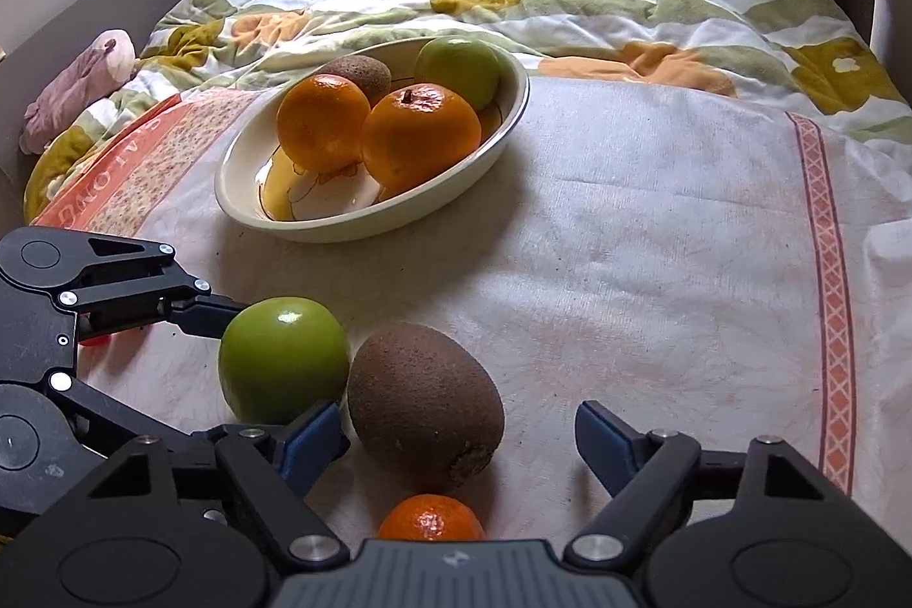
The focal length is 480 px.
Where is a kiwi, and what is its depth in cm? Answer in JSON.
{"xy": [423, 404], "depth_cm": 13.8}
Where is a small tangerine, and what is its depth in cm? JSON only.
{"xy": [432, 519], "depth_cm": 13.3}
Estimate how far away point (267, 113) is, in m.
0.32
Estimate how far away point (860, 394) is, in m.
0.14
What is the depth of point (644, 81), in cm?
59.8
